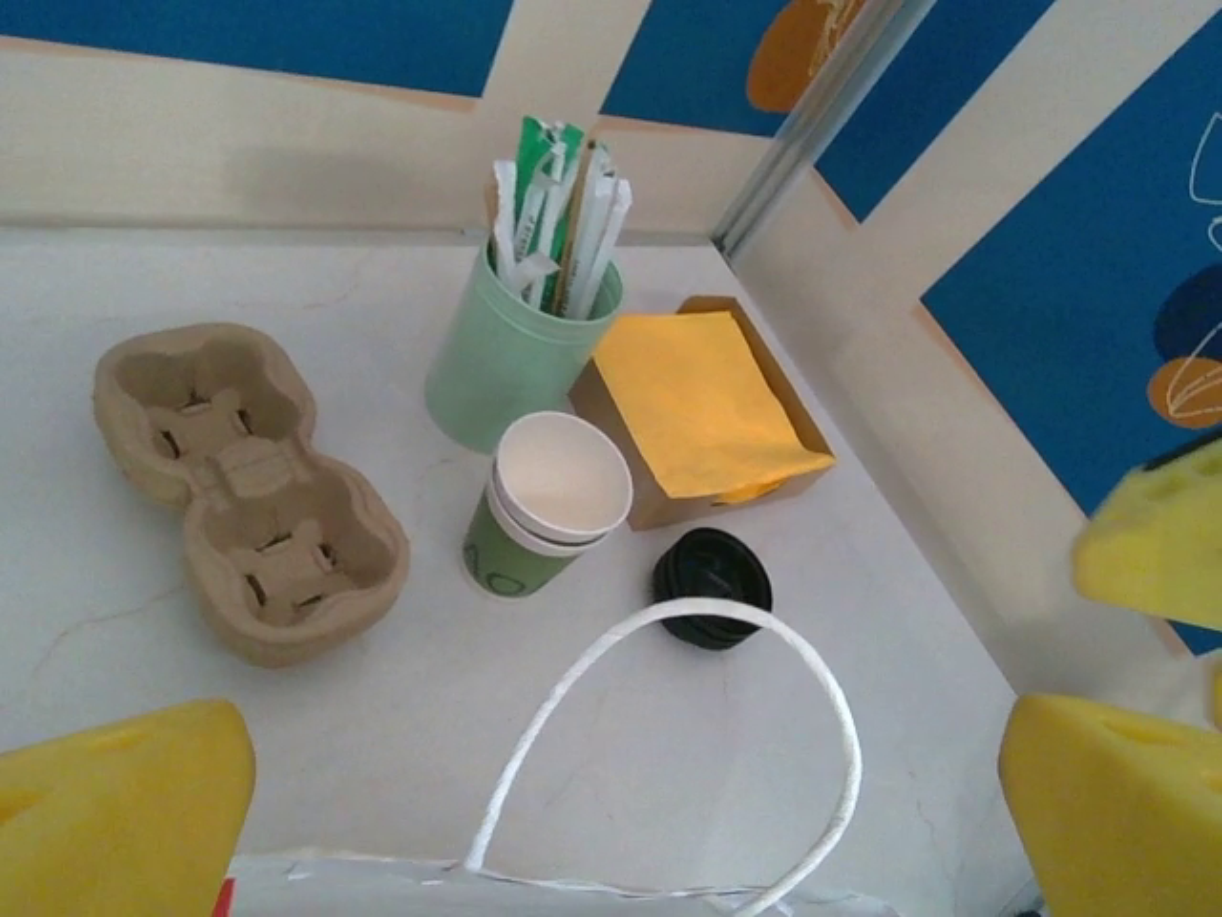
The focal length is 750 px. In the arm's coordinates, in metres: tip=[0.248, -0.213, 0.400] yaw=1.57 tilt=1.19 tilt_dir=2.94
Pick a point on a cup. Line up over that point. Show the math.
Cup: pixel (547, 503)
Going straight down, the gripper lands: below the picture
Offset right in the picture ≈ 0.077 m
Offset up in the picture ≈ 0.228 m
Picture right, in the arm's axes = (cos(yaw), sin(yaw)) = (cos(1.57), sin(1.57)) = (0.001, 1.000)
Picture up, in the arm's axes = (-sin(yaw), cos(yaw)) = (-1.000, 0.001)
Move = offset right × picture right + offset up × picture up = 0.077 × (0.001, 1.000) + 0.228 × (-1.000, 0.001) = (-0.228, 0.077) m
Goal = tip + move = (0.248, -0.213) + (-0.228, 0.077) = (0.020, -0.136) m
Length of the move = √((-0.228)² + 0.077²) = 0.241 m
Lined up already (within 0.02 m)? 0.241 ≥ 0.02, so no
